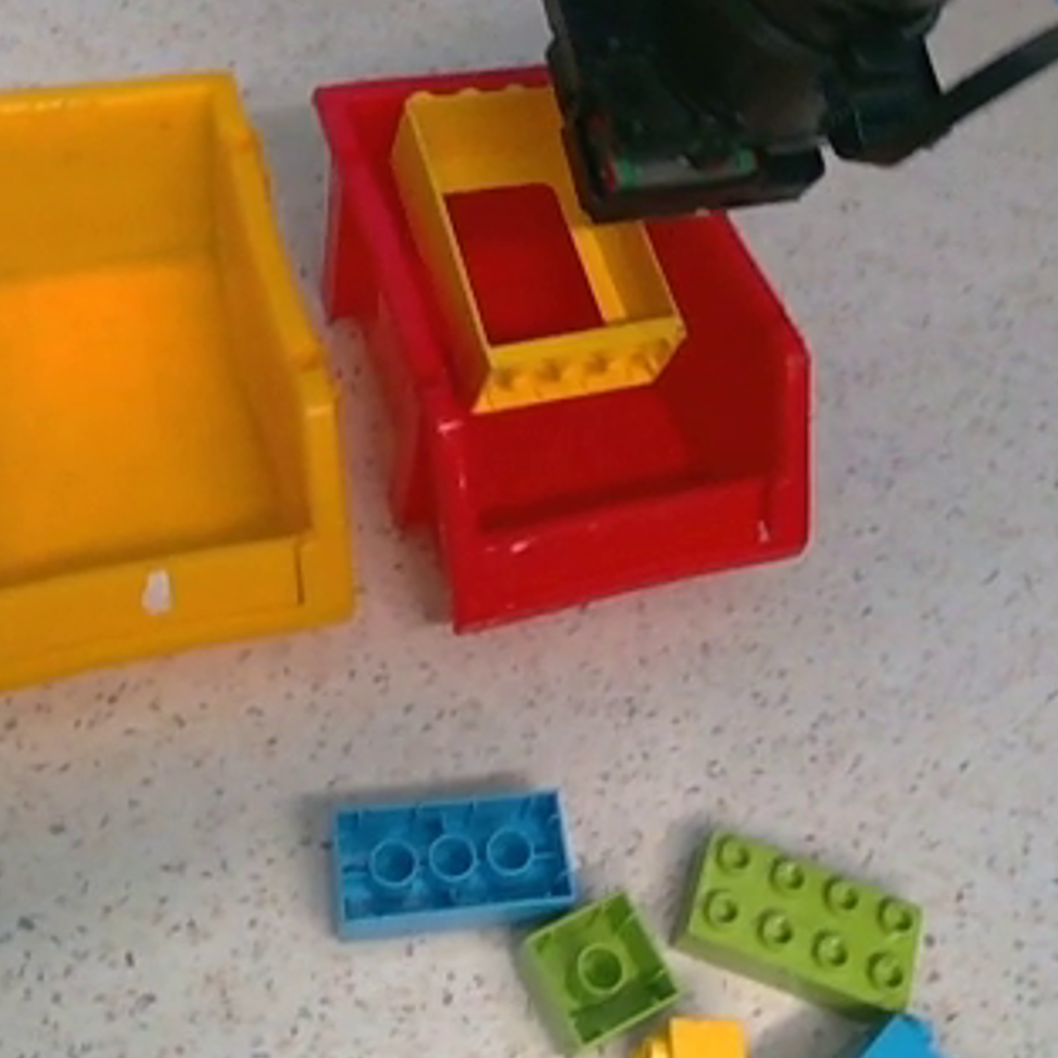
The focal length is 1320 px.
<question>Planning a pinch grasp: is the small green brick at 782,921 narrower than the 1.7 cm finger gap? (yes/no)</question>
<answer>No</answer>
